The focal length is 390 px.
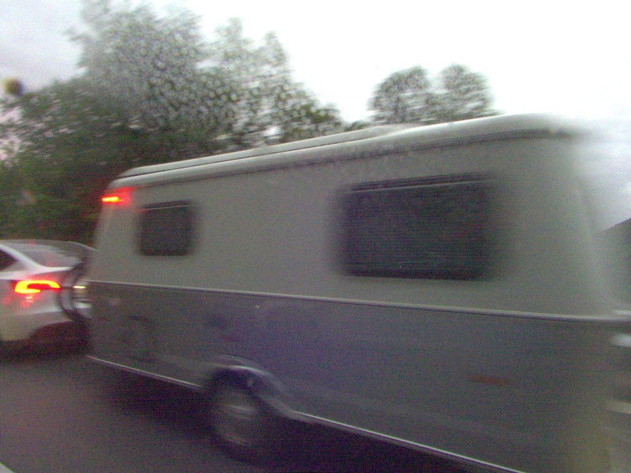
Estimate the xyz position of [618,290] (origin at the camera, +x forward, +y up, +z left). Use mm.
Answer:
(1626, -215, -1254)

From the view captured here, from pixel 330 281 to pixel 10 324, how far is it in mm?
4572

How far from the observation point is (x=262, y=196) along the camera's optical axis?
2637mm

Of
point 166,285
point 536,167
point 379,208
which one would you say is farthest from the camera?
point 166,285

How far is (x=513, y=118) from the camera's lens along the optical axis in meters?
1.90

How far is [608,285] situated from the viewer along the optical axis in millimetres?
1612

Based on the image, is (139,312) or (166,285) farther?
(139,312)

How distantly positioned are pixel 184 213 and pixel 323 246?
129cm

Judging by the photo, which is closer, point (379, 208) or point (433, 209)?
point (433, 209)

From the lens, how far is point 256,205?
2641mm

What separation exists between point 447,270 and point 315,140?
1261 millimetres

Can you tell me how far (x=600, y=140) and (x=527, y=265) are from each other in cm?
60

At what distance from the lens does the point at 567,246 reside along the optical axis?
178cm

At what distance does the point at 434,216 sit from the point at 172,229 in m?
2.06

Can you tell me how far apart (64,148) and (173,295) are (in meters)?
27.3

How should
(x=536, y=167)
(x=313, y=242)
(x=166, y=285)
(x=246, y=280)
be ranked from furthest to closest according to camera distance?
(x=166, y=285), (x=246, y=280), (x=313, y=242), (x=536, y=167)

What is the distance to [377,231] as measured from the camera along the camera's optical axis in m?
2.19

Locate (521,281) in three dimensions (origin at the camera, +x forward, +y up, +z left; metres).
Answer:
(1.78, -0.20, -0.94)

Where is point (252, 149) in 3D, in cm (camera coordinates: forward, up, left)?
(297, 64, 48)

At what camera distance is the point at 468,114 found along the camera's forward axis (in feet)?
7.07

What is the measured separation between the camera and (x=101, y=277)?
4.39 metres

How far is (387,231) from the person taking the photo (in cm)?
216
